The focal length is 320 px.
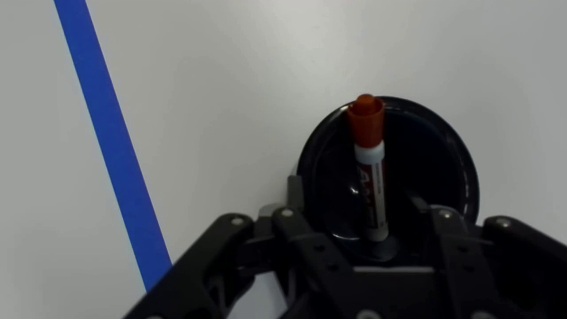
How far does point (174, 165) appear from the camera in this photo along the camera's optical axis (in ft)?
0.86

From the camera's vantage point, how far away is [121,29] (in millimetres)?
274

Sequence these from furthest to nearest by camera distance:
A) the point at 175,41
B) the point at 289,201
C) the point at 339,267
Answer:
the point at 175,41 > the point at 289,201 > the point at 339,267

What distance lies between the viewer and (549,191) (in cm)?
28.4

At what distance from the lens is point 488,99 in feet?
0.95

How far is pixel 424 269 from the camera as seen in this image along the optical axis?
0.10 metres

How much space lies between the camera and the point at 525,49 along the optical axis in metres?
0.30

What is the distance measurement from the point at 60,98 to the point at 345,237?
0.25 m

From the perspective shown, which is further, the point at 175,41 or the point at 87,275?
the point at 175,41

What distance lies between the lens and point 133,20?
276 mm

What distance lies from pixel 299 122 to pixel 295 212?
0.16m

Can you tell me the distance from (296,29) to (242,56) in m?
0.05

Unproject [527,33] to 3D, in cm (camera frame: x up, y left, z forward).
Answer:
(11.9, -22.5, 30.3)

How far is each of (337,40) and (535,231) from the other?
0.22 metres

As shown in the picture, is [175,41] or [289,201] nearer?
[289,201]

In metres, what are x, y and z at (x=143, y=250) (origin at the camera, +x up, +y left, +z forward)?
(-0.069, 0.110, 0.252)

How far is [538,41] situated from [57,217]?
442mm

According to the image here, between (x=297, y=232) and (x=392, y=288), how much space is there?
3.5 cm

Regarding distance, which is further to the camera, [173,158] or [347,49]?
[347,49]

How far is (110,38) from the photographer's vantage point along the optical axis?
0.892 ft

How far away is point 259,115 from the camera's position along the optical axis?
0.898 feet

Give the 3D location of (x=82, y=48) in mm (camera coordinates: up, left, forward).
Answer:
(93, 168, 269)

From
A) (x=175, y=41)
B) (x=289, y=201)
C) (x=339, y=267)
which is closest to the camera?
(x=339, y=267)
